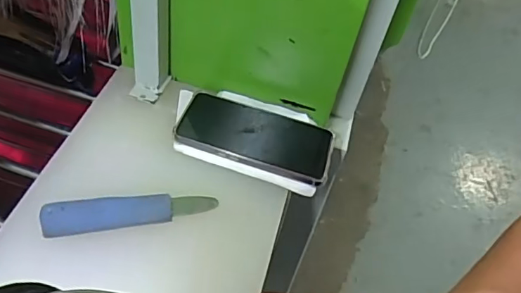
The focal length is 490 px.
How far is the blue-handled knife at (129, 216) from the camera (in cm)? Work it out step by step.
Opposite edges: (39, 221), (217, 200)
True size parallel to the image plane ≈ 16.7 cm
Size in the image = √((217 - 39)² + (221 - 200)²) = 179 px
Depth = focal length × true size / size in the image = 490 × 16.7 / 179 = 45.7 cm
